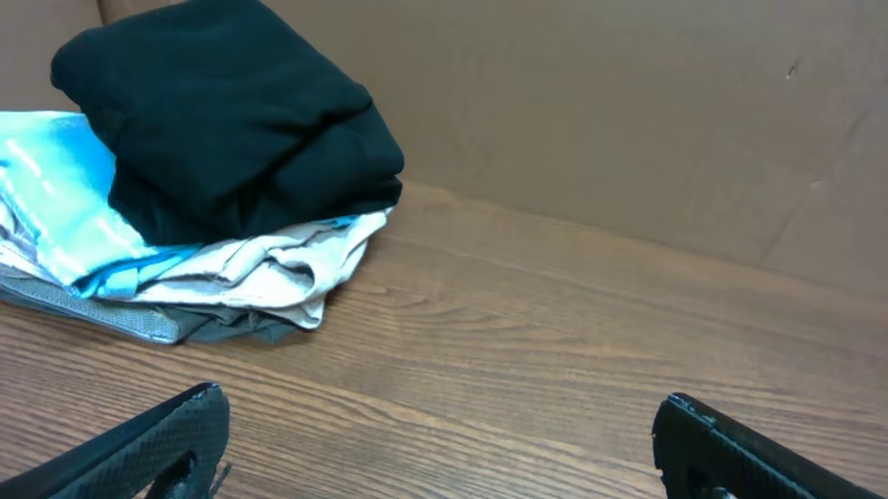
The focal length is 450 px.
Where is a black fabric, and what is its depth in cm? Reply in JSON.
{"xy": [244, 133], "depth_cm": 29.4}
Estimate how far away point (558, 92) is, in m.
0.530
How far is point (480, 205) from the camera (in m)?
0.593
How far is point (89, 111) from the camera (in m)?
0.278
